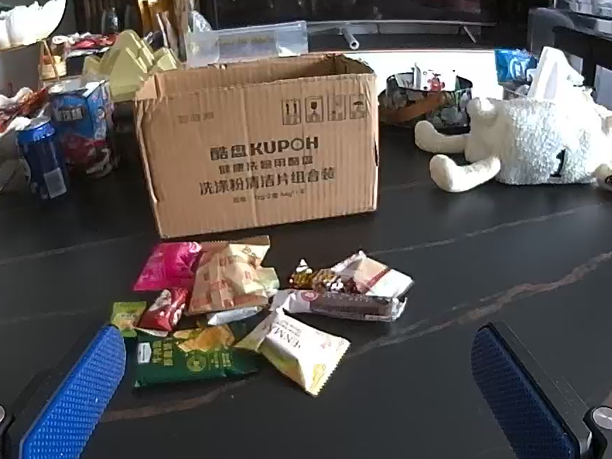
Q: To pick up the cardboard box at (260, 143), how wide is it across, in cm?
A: 23.1
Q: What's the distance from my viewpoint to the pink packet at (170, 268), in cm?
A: 36.5
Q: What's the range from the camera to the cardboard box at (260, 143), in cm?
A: 41.0
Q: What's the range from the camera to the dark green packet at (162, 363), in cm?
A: 28.5
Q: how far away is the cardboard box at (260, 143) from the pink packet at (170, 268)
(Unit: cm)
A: 14.3
